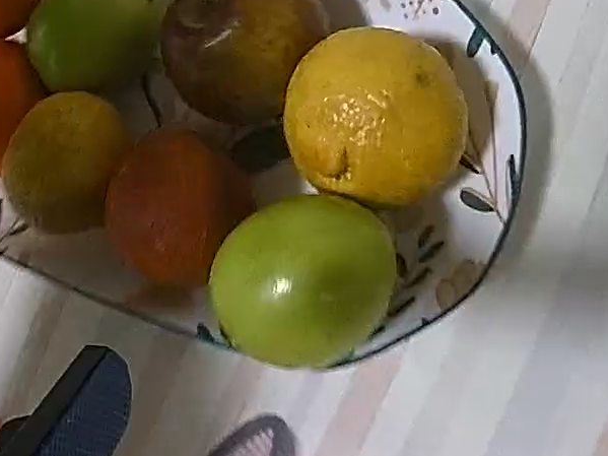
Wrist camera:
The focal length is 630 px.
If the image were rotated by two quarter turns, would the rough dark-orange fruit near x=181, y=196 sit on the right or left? Right
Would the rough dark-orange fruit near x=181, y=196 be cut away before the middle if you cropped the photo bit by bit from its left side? Yes
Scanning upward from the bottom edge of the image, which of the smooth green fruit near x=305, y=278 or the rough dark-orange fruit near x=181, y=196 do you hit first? The smooth green fruit
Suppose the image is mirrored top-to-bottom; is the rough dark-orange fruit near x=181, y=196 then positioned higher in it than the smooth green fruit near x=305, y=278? No
